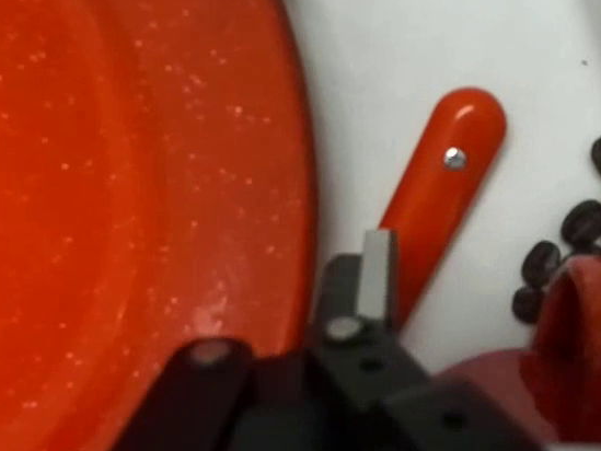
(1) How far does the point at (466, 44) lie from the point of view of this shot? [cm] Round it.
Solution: 18 cm
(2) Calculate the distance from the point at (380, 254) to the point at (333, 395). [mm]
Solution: 40 mm
